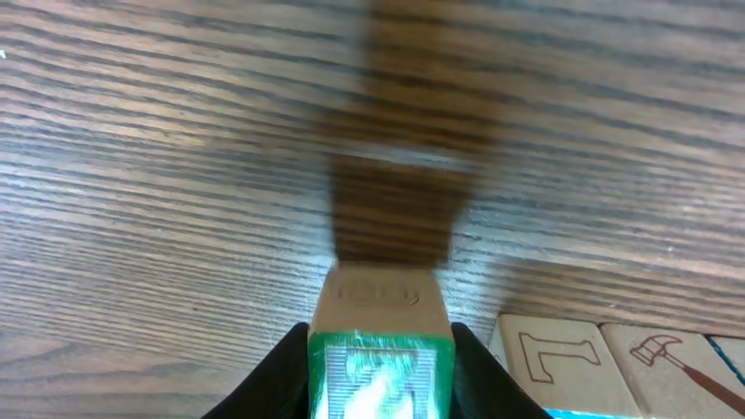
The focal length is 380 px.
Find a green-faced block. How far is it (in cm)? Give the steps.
Pixel: (378, 348)
Edges: (307, 340), (453, 340)
Size in the image = 453 − 307 = 146 px
Actual size ≈ 3.0 cm
Depth = focal length × actual size ÷ size in the image = 380 × 3.0 ÷ 146 = 7.8 cm
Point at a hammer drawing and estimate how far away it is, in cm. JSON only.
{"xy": [673, 356], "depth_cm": 10.2}
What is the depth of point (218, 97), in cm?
9.0
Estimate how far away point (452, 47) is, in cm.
7.9
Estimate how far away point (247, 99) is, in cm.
8.9
